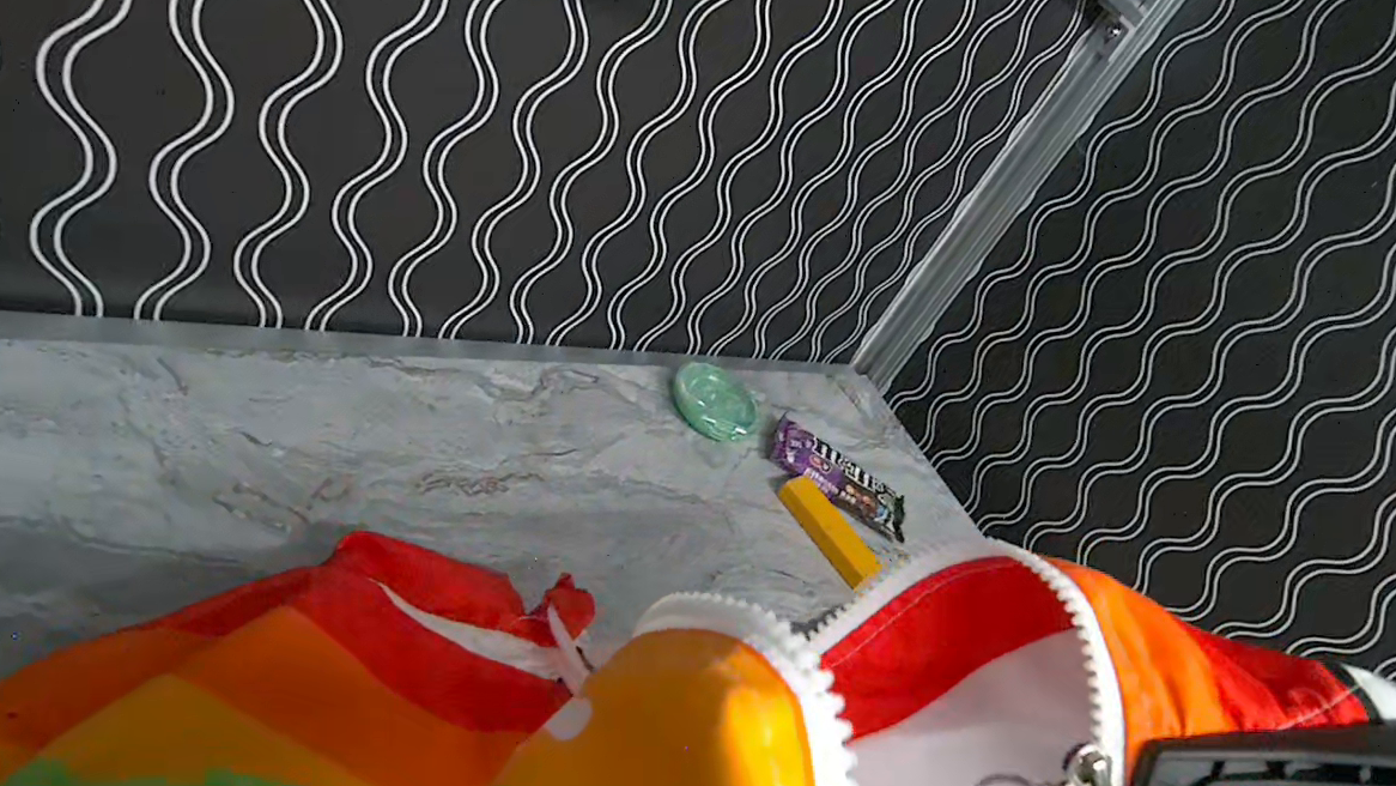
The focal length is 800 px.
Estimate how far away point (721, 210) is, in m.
0.624
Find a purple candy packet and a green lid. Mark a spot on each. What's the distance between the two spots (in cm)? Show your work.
Purple candy packet: pixel (797, 449), depth ~ 65.0 cm
Green lid: pixel (710, 394), depth ~ 63.0 cm
Gap in the image plane ~ 7.9 cm
Depth gap = 65.0 - 63.0 = 2.0 cm
Distance = sqrt(gap in the image plane**2 + depth gap**2) = sqrt(7.9**2 + 2.0**2) = 8.1 cm
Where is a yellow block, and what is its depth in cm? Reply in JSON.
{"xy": [821, 519], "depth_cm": 61.2}
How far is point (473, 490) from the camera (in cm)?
45.8
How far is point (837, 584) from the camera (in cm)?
58.9
